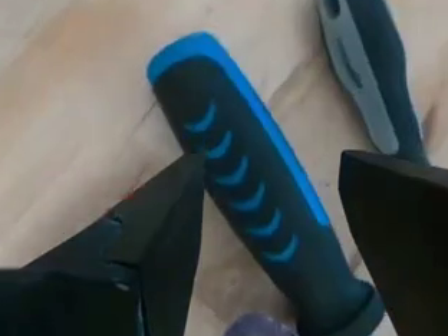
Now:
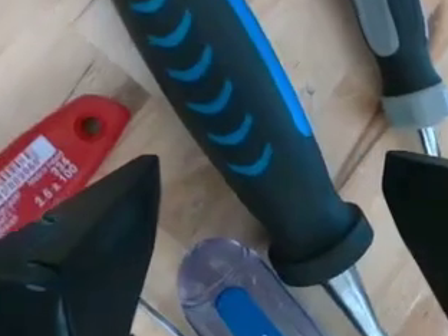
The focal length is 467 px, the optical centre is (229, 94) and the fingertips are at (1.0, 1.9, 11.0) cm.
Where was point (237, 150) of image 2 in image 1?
[269, 240]
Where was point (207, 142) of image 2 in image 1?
[245, 235]
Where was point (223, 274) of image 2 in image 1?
out of view
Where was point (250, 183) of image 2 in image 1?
[281, 267]
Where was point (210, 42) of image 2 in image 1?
[246, 153]
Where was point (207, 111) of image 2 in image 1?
[245, 208]
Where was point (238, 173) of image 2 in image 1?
[271, 260]
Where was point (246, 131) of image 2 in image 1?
[276, 224]
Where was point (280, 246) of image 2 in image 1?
[309, 318]
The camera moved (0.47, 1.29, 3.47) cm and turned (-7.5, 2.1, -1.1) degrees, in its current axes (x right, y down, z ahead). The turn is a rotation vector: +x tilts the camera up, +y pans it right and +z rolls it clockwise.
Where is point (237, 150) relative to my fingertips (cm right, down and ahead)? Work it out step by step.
Match in image 1: (269, 240)
Lens distortion: small
Corrected for the turn = (269, 240) rotated by (7.5, -2.1, 1.1) degrees = (249, 175)
Shift in y = 175 - 150 = 25 px
Pixels from centre = 175 - 94 = 81 px
Depth = (focal length * move down - pixels from centre * move ahead) / shift = (467 * 1.29 - 81 * 3.47) / 25 = (602.43 - 281.07) / 25 = 321.36 / 25 = 12.9 cm
Right of the camera = (x - centre x) * depth / focal length = (237 - 229) * 12.9 / 467 = 0.2 cm
Down from the camera = (y - centre y) * depth / focal length = (150 - 94) * 12.9 / 467 = 1.5 cm
Offset = (right, down, depth) - fingertips = (0.2, 1.5, 12.9) - (1.0, 1.9, 11.0) = (-0.8, -0.4, 1.9) cm
Between the fingers? no
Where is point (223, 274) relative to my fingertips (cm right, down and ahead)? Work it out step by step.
Match in image 1: out of view, so can't triangulate
Depth: about 14.4 cm
Right of the camera = (x - centre x) * depth / focal length = (223 - 229) * 14.4 / 467 = -0.2 cm
Down from the camera = (y - centre y) * depth / focal length = (274 - 94) * 14.4 / 467 = 5.6 cm
Offset = (right, down, depth) - fingertips = (-0.2, 5.6, 14.4) - (1.0, 1.9, 11.0) = (-1.2, 3.7, 3.4) cm
Between the fingers? no
